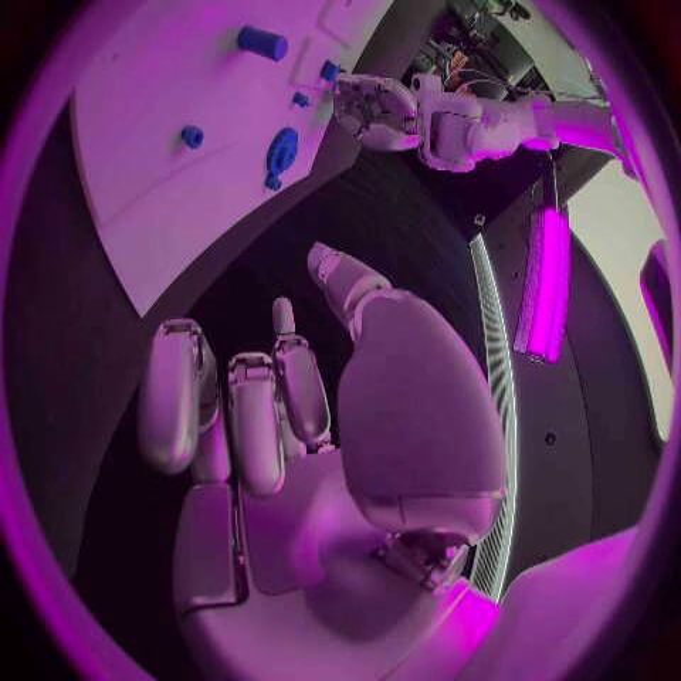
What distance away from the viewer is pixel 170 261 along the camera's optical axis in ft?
0.520

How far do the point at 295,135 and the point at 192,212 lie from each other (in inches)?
6.80

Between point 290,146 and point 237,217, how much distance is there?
0.375 feet

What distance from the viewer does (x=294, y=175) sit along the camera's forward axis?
0.321m

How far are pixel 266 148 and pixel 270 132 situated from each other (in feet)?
0.062

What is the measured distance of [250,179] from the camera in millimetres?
211

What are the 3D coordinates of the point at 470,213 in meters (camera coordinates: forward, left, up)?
(2.092, -1.912, 1.450)

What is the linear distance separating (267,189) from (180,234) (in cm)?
16.7

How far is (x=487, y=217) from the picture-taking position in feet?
6.641

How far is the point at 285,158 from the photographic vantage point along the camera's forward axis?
225 mm

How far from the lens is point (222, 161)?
0.476ft

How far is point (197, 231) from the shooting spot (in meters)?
0.178

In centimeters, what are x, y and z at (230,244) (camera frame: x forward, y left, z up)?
(27.7, 17.6, 12.9)

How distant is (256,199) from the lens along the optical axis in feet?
0.842

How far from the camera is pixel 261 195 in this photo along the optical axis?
26.3cm

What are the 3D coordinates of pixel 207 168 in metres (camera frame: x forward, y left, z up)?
(0.134, 0.126, 0.136)
